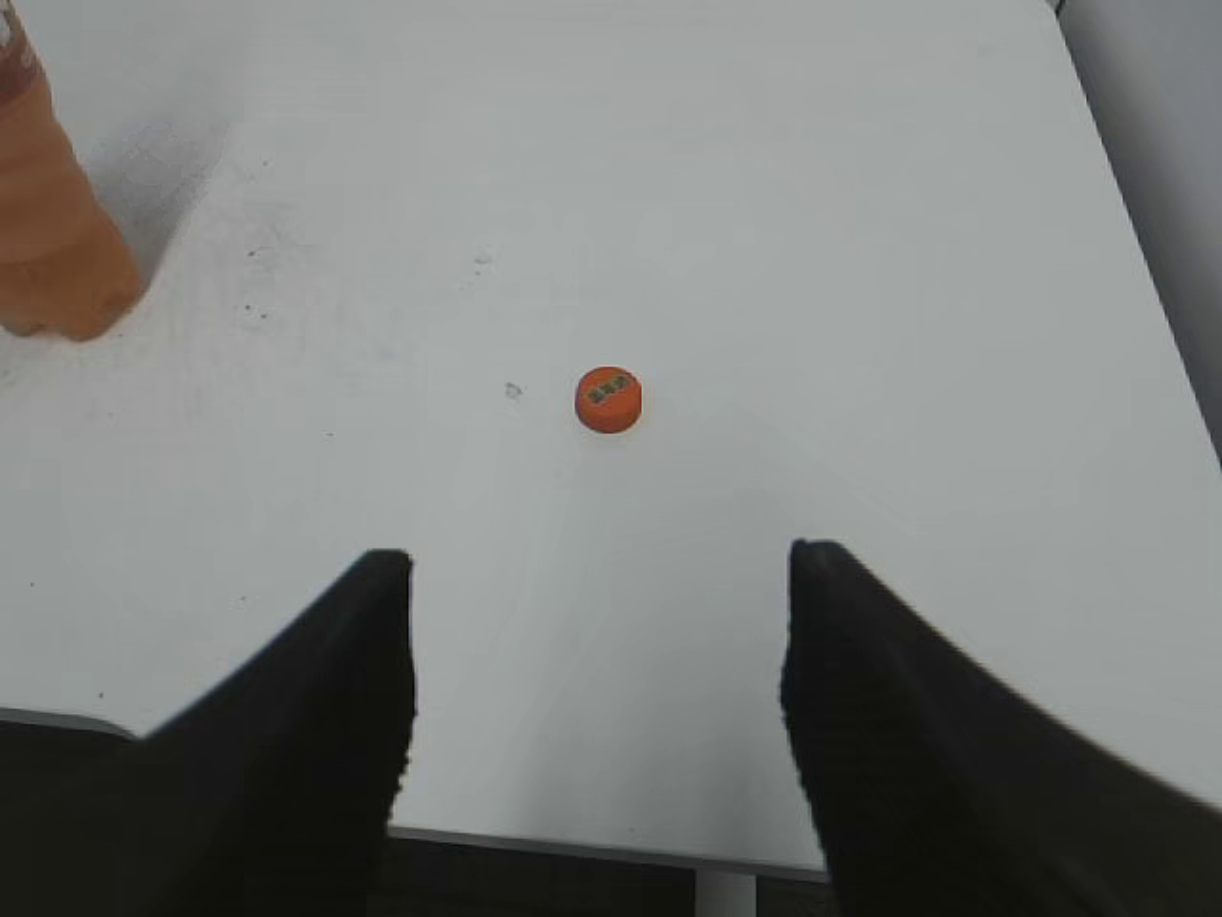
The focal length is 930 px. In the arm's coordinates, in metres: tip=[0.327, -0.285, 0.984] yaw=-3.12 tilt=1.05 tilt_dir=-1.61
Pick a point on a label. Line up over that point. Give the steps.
Label: at (20, 62)
Spot straight below the gripper: (529, 908)
Gap right in the image ≈ -0.194 m
Gap up in the image ≈ 0.254 m
Image right, in the arm's axes = (cos(yaw), sin(yaw)) = (cos(-3.12), sin(-3.12)) = (-1.000, -0.022)
Image up, in the arm's axes = (-sin(yaw), cos(yaw)) = (0.022, -1.000)
Move = gap right × image right + gap up × image up = -0.194 × (-1.000, -0.022) + 0.254 × (0.022, -1.000) = (0.200, -0.250) m
Target = tip + move = (0.327, -0.285) + (0.200, -0.250) = (0.527, -0.535) m
Length of the move = √(0.200² + (-0.250)²) = 0.320 m
Lined up before moving (within 0.02 m)? 0.320 ≥ 0.02, so no
